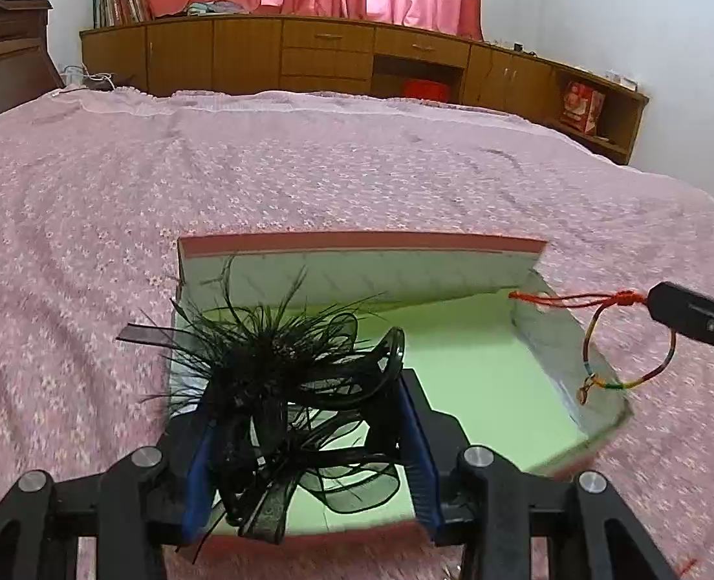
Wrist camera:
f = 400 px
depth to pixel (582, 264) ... 430 mm
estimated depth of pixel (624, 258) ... 455 mm
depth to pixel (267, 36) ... 1811 mm
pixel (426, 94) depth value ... 2284 mm
